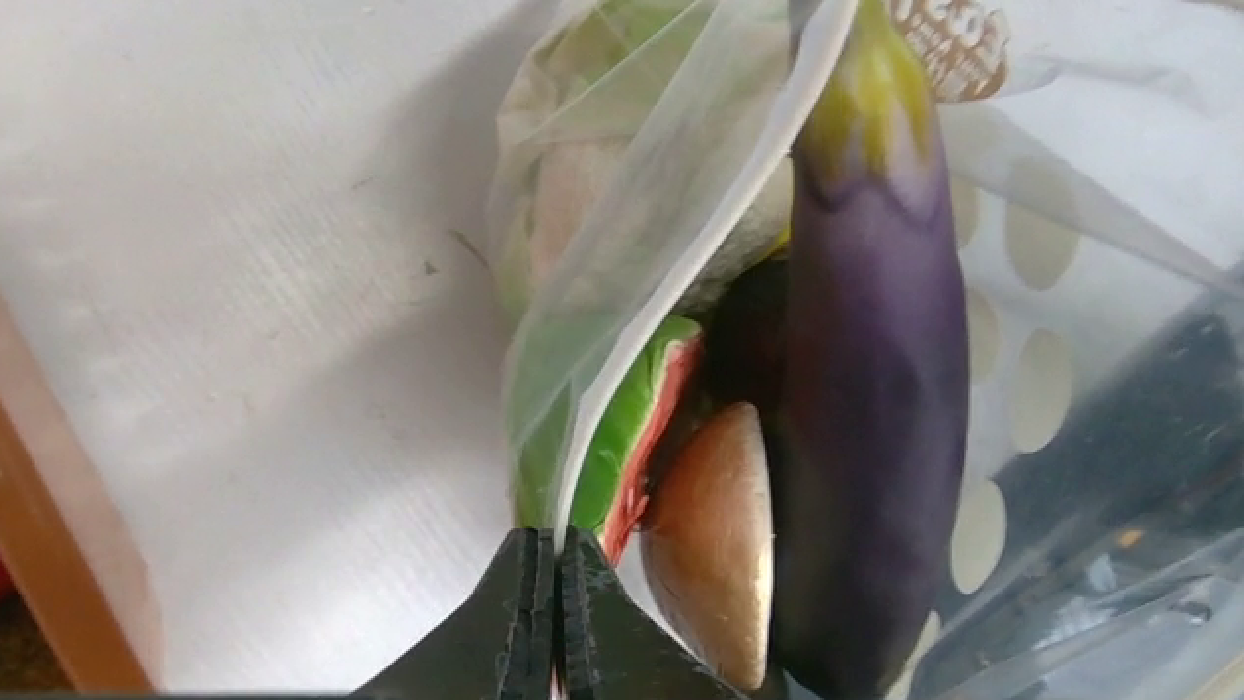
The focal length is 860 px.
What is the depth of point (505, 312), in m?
0.303
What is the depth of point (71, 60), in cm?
25.7
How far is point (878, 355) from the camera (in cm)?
16.0
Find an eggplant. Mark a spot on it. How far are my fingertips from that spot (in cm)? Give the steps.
Where the fingertips would meet: at (559, 552), depth: about 14.9 cm
Eggplant: at (874, 399), depth: about 16.3 cm
Forward = object depth - fingertip depth = 16.3 - 14.9 = 1.4 cm
Right of the fingertips: about 6.0 cm
Down from the fingertips: about -2.7 cm
Distance = sqrt(forward^2 + right^2 + down^2) = sqrt(1.4^2 + 6.0^2 + (-2.7)^2) = 6.7 cm
